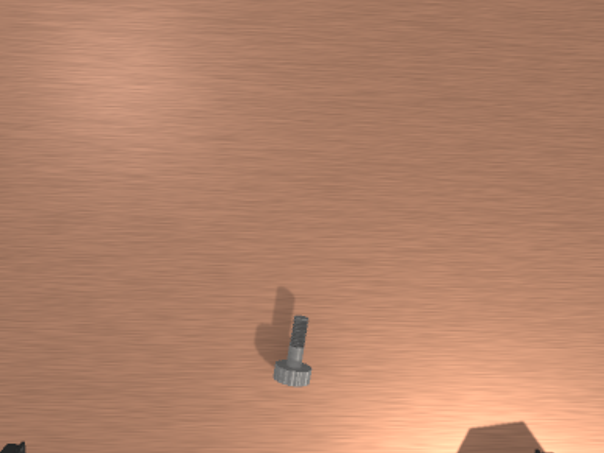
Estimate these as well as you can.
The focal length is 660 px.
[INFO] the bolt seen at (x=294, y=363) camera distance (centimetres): 25.3
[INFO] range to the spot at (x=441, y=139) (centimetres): 26.0
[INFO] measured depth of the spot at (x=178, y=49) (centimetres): 24.2
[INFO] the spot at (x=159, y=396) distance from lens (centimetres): 25.8
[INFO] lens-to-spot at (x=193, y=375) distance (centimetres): 25.8
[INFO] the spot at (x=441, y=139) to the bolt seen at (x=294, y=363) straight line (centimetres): 10.2
